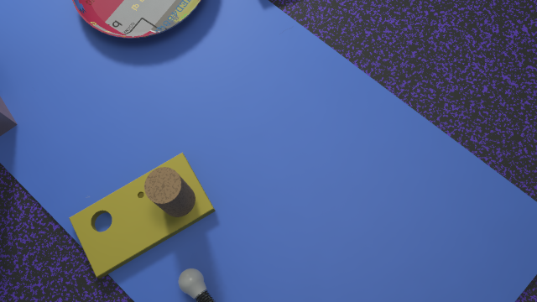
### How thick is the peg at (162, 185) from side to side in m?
0.028

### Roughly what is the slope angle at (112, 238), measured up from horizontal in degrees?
0

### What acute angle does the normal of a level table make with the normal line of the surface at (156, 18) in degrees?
0

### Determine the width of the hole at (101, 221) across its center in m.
0.018

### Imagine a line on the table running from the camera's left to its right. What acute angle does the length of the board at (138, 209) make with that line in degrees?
30

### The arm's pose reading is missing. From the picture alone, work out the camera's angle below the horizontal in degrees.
71

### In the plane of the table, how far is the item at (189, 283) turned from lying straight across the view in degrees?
52

